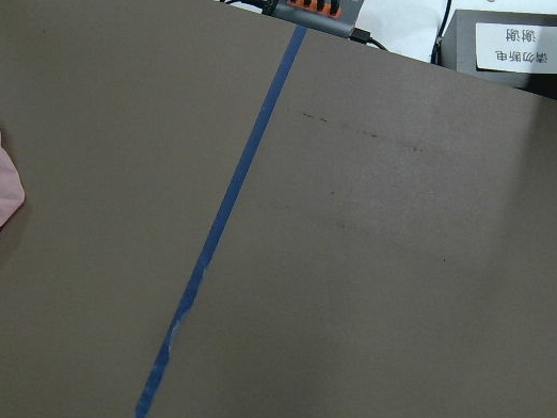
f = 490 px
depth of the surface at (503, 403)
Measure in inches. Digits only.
13.8
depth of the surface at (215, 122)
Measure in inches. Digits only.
16.4
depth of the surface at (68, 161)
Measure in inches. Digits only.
16.4
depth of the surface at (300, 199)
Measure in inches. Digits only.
15.6
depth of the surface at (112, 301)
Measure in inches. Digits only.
15.1
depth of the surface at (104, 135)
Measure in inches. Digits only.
16.5
